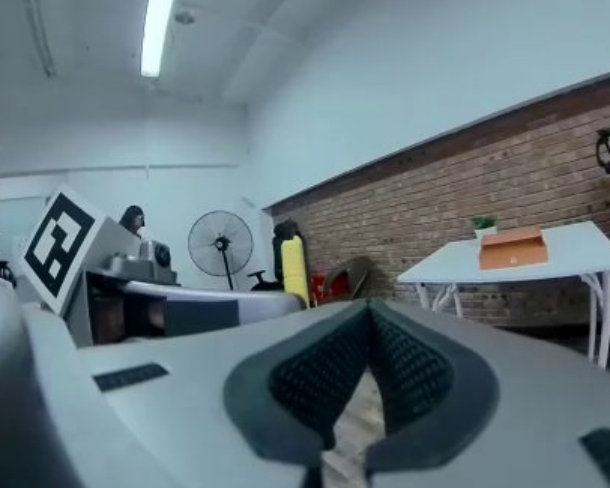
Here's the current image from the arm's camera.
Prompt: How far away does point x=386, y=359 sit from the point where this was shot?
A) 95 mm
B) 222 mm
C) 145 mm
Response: A) 95 mm

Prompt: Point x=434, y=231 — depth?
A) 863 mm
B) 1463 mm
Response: B) 1463 mm

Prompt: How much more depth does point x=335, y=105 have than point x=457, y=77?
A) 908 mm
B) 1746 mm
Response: A) 908 mm

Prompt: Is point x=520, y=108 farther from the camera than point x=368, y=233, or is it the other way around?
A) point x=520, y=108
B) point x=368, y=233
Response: B) point x=368, y=233

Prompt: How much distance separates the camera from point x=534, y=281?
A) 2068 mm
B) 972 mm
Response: B) 972 mm

